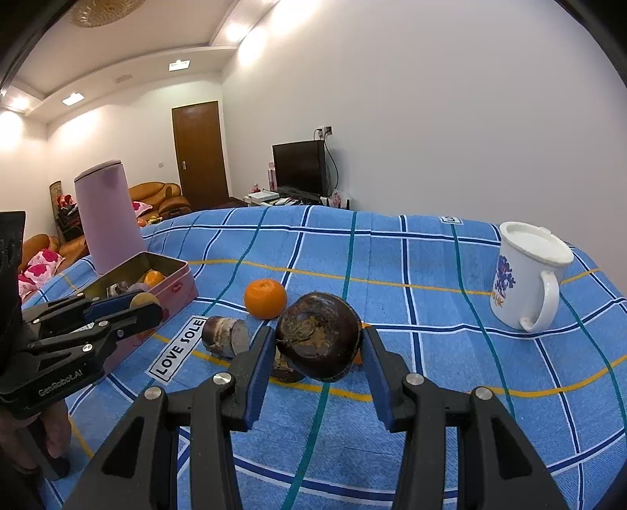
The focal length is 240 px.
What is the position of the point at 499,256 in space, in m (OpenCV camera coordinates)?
(0.200, -0.015, 0.206)

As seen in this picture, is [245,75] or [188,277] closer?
[188,277]

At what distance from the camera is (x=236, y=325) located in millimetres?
199

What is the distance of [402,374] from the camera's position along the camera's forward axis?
0.08m

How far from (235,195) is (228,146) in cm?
91.1

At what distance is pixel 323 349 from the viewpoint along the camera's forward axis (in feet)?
0.35

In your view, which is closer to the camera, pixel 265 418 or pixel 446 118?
pixel 265 418

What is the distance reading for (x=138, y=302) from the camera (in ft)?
0.47

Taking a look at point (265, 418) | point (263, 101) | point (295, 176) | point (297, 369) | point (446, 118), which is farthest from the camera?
point (263, 101)

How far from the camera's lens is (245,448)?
125 millimetres

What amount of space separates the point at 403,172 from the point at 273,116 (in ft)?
5.60

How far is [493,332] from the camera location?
0.19 m

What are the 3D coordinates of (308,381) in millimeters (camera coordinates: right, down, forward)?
(-6, 89, 178)

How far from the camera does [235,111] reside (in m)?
2.99

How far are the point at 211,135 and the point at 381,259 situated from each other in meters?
4.50

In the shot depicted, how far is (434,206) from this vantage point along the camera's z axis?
3.879 feet

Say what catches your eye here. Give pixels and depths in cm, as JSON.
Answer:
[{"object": "dark purple fruit", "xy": [318, 341], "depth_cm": 10.8}, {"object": "dark television", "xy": [300, 170], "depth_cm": 189.9}, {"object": "brown door", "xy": [200, 153], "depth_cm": 359.4}, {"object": "plain white wall", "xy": [412, 118], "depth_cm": 106.2}]

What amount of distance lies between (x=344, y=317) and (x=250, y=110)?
3349 millimetres
